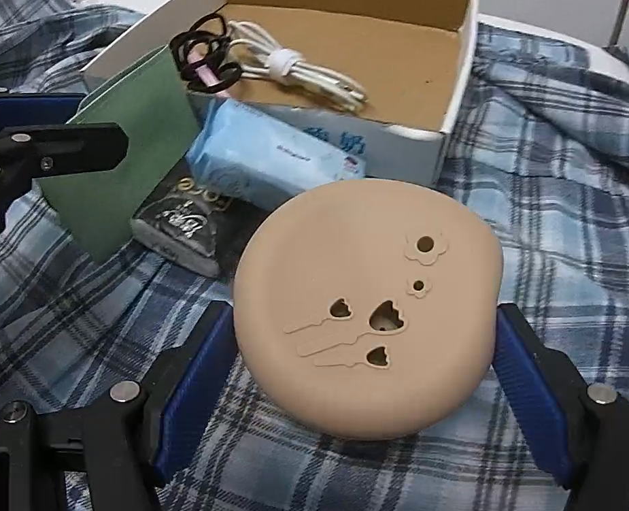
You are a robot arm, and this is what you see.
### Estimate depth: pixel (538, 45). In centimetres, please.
29.7

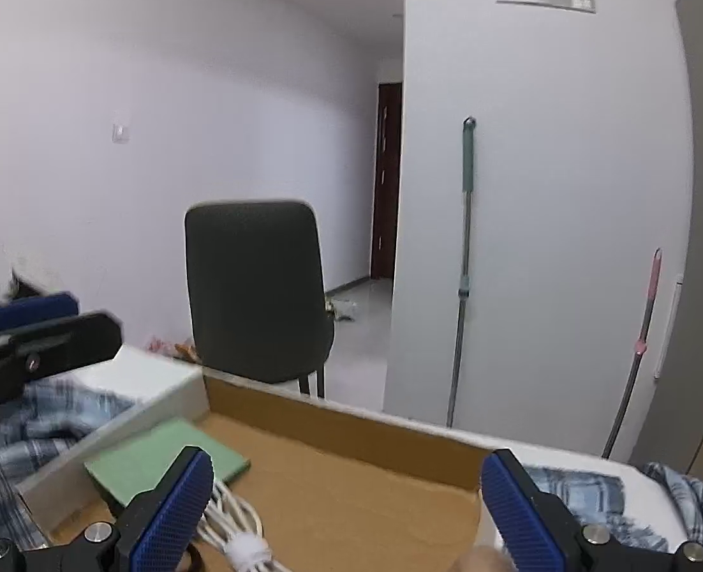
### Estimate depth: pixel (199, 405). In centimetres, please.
29.5

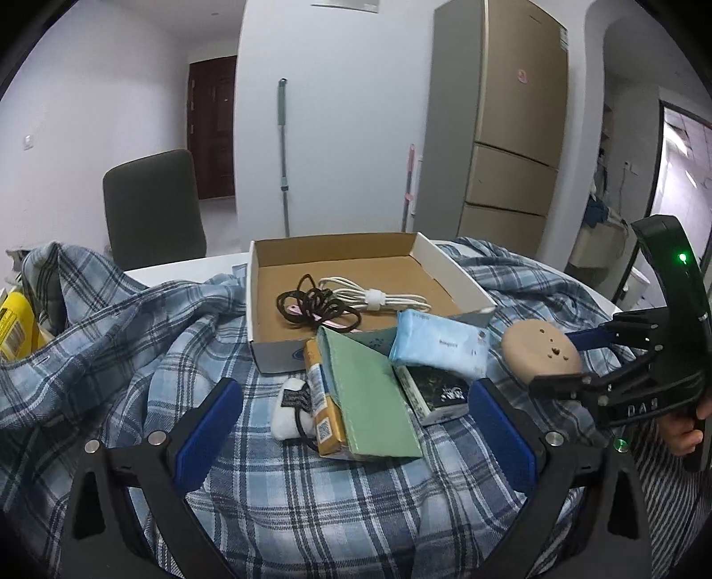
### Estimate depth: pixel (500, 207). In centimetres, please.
99.8

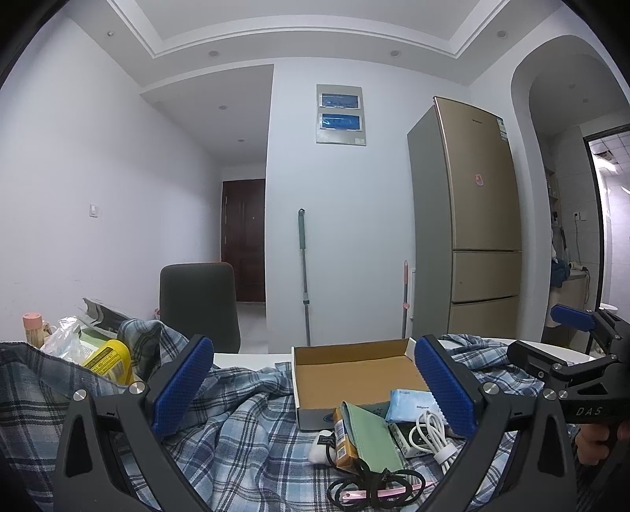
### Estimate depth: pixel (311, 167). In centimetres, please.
144.7

